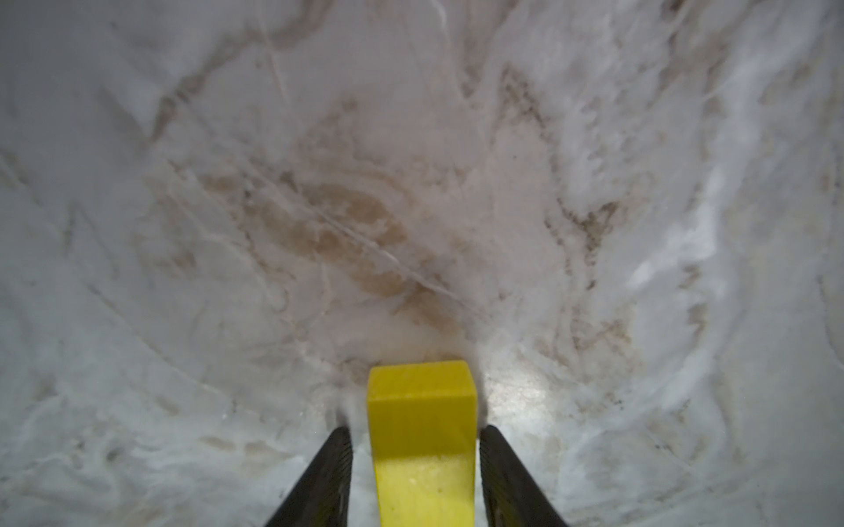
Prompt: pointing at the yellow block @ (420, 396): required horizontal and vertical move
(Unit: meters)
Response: 0.001 m to the right, then 0.027 m up

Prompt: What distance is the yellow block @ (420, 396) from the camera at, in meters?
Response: 0.076 m

